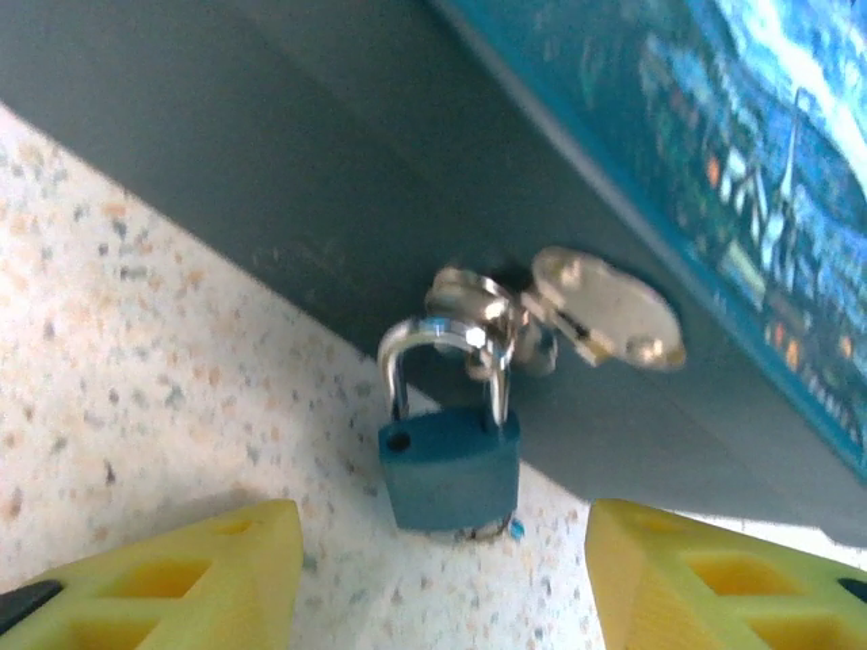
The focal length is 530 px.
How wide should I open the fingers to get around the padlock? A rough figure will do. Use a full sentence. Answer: The padlock measures 1 inch across.
